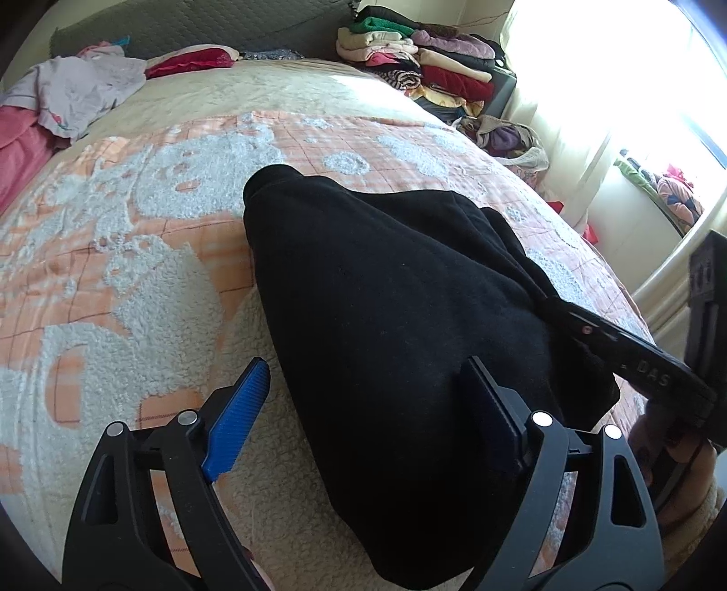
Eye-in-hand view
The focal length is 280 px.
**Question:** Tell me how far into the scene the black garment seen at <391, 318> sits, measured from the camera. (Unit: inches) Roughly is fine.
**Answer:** 5 inches

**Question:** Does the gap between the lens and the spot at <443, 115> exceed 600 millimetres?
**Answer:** yes

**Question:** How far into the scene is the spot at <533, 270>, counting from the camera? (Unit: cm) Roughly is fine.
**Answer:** 18 centimetres

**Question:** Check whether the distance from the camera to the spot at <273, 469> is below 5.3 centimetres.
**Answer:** no

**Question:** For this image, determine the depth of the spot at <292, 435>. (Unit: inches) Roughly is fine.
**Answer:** 5 inches

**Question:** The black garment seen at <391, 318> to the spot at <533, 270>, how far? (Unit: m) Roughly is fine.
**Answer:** 0.14 metres

